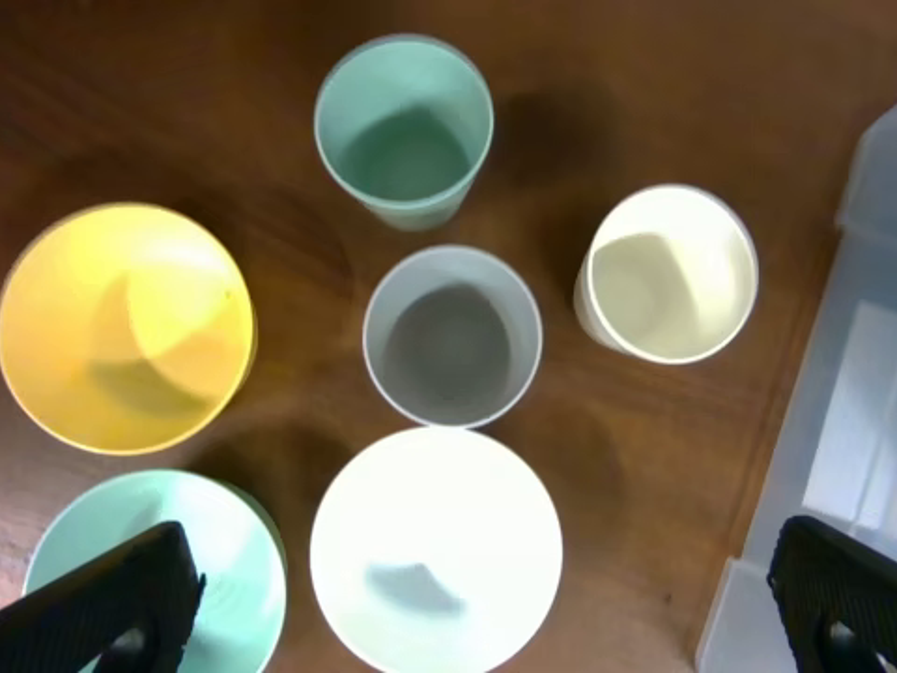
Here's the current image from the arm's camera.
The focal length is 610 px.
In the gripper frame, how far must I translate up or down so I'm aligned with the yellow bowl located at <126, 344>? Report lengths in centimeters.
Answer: Shift 7.6 cm down.
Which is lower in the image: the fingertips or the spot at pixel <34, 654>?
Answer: The spot at pixel <34, 654> is lower in the image.
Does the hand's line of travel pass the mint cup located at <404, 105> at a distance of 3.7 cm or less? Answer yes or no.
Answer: no
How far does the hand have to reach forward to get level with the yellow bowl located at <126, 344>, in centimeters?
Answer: Around 22.2 cm forward.
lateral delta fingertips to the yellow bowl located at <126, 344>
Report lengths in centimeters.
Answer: Just about 19.9 cm to the left.
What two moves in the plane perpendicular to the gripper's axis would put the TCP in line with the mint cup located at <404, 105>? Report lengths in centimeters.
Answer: You'd move 4.4 cm to the left and 4.3 cm up.
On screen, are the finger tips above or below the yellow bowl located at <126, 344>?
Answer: The finger tips appear below the yellow bowl located at <126, 344> in the picture.
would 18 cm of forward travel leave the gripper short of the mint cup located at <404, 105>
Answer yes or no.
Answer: yes
